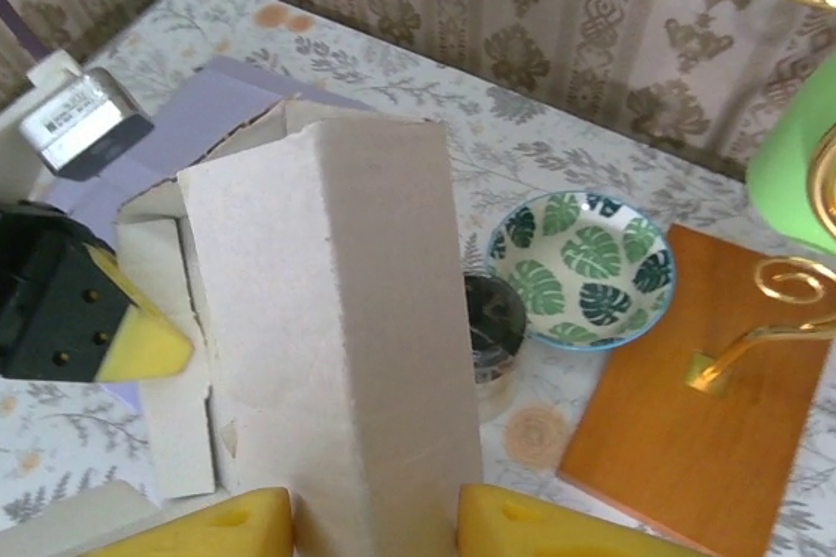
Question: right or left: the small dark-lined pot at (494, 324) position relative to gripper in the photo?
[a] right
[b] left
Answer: a

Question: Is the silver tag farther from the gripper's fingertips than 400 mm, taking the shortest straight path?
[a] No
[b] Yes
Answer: a

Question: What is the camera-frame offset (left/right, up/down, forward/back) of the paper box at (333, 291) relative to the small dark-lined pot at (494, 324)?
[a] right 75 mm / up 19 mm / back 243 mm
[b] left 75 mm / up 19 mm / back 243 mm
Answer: b

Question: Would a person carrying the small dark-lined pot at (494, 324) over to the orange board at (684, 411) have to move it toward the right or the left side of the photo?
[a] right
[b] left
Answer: a

